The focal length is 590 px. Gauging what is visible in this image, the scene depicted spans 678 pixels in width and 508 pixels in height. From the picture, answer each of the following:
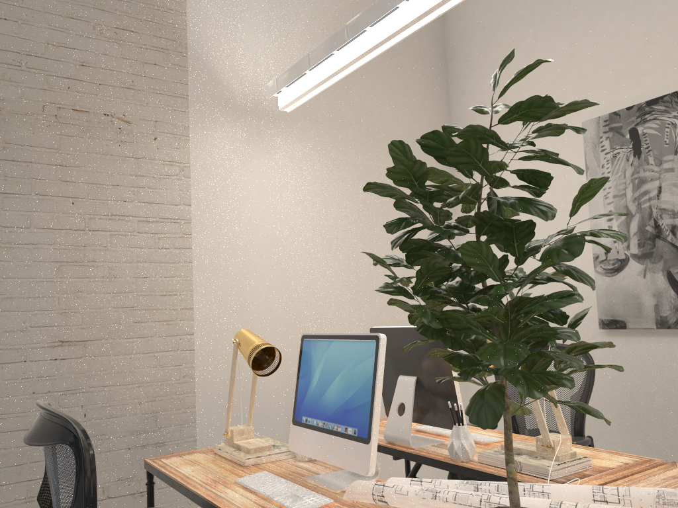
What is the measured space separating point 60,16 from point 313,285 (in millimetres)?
1918

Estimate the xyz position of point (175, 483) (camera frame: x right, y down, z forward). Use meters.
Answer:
(-0.57, 0.77, 2.05)

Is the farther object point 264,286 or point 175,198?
point 264,286

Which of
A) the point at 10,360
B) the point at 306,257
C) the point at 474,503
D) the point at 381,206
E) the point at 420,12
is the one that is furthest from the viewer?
the point at 381,206

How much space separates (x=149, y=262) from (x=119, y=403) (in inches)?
27.8

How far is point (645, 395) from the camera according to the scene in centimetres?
309

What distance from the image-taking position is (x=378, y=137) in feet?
12.9

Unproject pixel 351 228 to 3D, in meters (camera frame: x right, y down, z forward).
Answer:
(0.08, -0.22, 3.72)

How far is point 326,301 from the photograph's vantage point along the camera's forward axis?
3.56 m

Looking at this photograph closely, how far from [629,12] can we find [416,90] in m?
1.42

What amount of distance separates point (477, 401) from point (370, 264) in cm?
276

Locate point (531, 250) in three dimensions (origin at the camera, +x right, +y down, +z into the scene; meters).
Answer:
(0.37, -0.02, 1.14)

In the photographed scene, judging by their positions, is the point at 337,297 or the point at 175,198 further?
the point at 337,297

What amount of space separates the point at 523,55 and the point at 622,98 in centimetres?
80

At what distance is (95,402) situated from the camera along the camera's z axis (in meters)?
2.79

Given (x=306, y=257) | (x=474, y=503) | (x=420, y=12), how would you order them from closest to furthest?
(x=474, y=503), (x=420, y=12), (x=306, y=257)

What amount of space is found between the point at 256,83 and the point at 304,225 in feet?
2.89

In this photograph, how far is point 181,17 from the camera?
3.22 m

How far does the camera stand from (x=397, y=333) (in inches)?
98.4

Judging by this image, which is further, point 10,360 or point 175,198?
point 175,198

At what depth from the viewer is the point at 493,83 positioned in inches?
46.9

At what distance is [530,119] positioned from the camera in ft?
3.68

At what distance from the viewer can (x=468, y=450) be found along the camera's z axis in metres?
2.09
